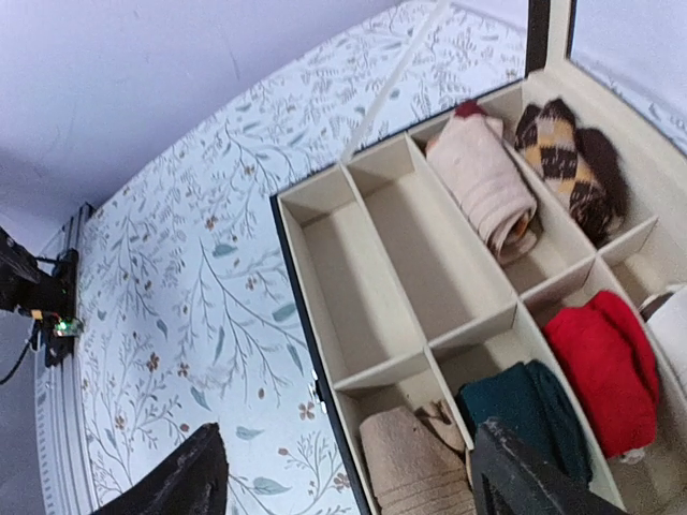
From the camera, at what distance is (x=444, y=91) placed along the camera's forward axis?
14.29 inches

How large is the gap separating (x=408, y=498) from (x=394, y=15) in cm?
61.8

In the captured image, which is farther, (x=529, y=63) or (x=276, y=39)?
(x=276, y=39)

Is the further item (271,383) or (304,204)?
(304,204)

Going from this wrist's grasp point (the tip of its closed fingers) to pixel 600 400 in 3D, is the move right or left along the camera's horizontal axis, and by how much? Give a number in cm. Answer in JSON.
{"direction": "right", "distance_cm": 12.8}

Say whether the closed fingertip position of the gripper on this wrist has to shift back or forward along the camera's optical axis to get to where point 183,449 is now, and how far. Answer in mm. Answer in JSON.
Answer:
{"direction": "back", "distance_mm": 19}

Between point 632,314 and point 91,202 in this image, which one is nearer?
point 632,314

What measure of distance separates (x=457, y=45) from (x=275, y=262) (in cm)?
35.4

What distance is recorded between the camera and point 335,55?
1.590 ft

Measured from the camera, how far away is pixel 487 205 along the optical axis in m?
0.210

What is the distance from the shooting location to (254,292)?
316 mm

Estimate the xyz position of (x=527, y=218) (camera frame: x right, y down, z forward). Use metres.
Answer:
(0.118, -0.024, 0.218)

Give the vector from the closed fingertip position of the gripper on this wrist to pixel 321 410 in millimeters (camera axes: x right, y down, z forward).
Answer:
(-19, 57, 150)

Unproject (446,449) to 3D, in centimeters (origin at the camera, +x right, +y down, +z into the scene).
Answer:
(5.4, 10.4, 17.3)

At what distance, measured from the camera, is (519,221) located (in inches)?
8.78

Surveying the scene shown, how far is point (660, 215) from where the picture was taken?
0.572 feet

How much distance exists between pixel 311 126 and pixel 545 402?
1.202 ft

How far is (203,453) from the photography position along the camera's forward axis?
3.09 inches

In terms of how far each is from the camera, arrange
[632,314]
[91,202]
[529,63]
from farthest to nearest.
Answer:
[91,202], [529,63], [632,314]

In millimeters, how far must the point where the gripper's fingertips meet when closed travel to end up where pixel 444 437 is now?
107

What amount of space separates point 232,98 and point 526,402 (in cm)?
61.5

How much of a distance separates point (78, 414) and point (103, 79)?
48.5cm

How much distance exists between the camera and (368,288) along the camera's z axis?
277 mm

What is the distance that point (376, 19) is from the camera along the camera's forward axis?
1.679ft

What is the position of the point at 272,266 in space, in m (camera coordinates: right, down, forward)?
(-0.066, 0.010, 0.323)

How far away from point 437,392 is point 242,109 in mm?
459

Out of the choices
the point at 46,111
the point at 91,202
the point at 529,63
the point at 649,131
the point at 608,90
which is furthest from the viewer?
the point at 91,202
